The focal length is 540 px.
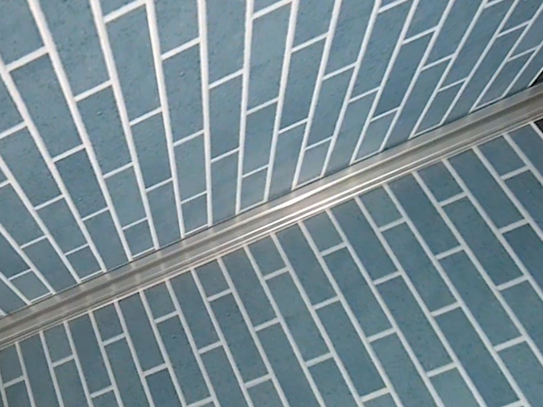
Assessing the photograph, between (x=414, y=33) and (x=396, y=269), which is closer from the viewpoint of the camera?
(x=414, y=33)

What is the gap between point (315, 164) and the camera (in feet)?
2.636

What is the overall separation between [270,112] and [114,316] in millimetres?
343

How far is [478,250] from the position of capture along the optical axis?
0.841 metres

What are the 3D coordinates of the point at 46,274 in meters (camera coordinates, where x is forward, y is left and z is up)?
(0.687, 0.299, -0.086)

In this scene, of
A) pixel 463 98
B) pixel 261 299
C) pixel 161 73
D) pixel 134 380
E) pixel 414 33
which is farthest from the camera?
pixel 463 98

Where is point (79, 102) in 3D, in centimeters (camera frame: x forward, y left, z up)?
(47.5, 16.9, 8.6)

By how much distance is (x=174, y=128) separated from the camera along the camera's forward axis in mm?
577

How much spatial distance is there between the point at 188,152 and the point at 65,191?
143 millimetres

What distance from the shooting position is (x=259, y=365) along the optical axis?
749 mm

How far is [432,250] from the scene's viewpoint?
0.837 metres

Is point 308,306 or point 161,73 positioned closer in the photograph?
point 161,73

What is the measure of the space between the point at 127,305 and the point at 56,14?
467 mm

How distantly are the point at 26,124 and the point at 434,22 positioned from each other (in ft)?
1.387

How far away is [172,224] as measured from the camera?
2.444 ft

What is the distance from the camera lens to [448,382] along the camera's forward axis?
76.1 centimetres

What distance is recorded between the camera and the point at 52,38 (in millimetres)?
407

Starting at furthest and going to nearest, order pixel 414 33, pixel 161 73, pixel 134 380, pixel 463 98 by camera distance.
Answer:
pixel 463 98 → pixel 134 380 → pixel 414 33 → pixel 161 73

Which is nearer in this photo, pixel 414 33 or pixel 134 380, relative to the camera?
pixel 414 33

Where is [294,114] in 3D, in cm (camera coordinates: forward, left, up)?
(67.3, -1.5, 8.9)

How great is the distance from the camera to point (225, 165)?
0.690 meters

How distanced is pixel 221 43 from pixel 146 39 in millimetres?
76

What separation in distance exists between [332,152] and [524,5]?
8.78 inches
